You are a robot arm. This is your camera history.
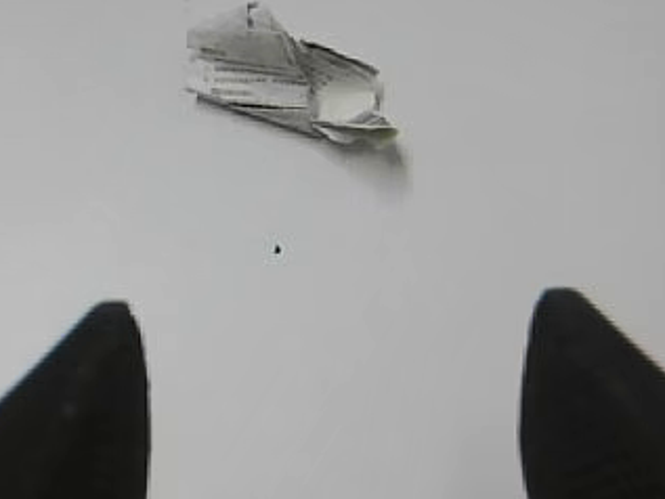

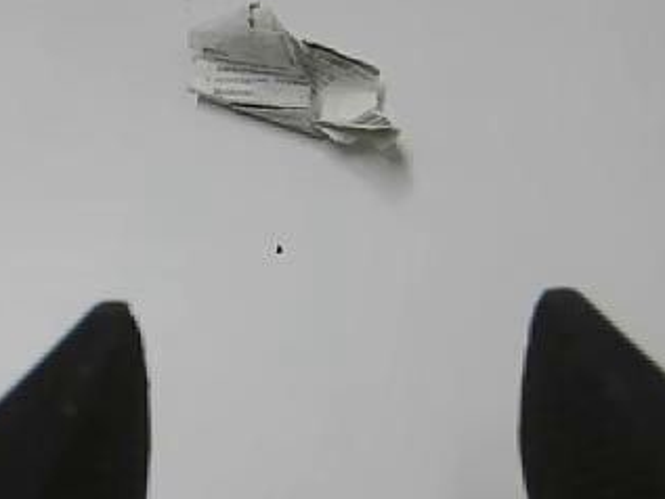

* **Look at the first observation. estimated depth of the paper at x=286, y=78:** 38.4 cm.
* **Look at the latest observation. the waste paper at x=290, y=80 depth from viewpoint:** 38.6 cm.
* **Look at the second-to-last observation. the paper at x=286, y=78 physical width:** 3.4 cm.
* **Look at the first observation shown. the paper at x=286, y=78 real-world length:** 7.8 cm.
